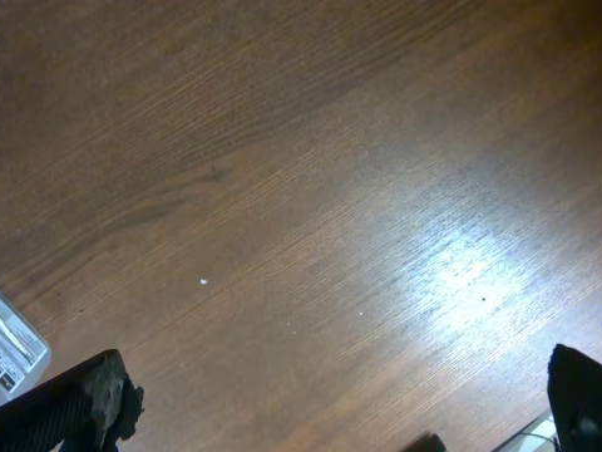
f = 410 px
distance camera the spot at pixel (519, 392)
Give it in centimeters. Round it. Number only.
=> 39
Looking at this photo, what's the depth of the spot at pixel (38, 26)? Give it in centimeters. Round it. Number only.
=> 27
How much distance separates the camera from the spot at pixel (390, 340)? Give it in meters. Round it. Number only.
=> 0.36
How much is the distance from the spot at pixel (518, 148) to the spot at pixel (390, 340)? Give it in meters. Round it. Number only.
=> 0.20
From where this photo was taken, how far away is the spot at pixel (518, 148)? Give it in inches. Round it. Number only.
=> 13
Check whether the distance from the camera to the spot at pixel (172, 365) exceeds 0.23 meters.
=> yes
